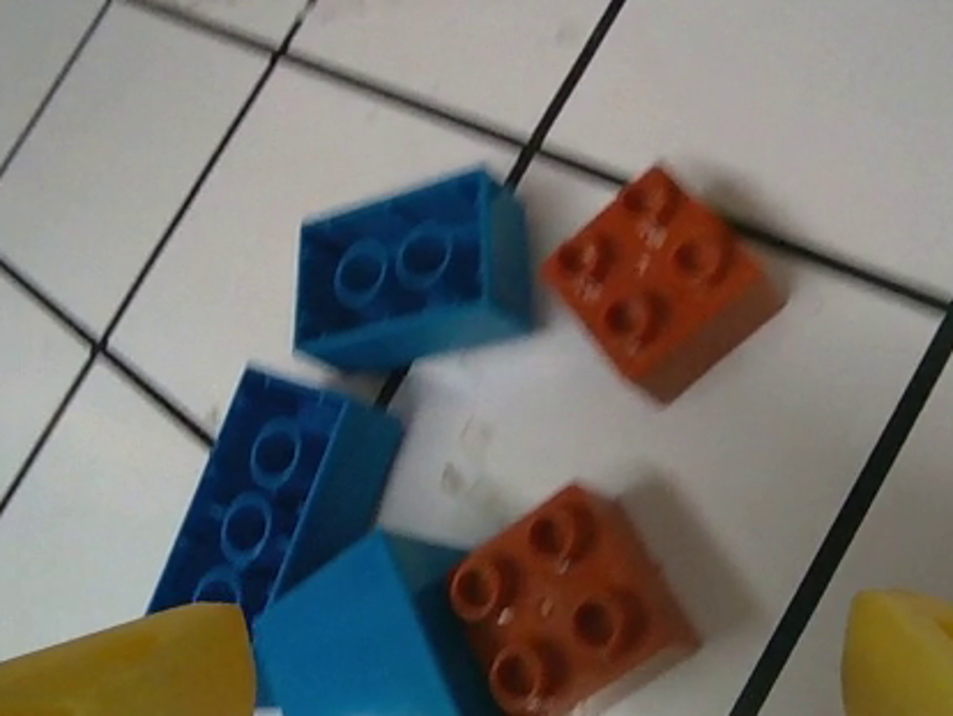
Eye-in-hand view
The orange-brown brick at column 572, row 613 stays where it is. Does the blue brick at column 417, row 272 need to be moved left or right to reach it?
right
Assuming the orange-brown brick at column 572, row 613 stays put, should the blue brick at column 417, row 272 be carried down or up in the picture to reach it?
down
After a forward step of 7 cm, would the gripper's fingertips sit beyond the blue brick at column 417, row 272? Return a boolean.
false
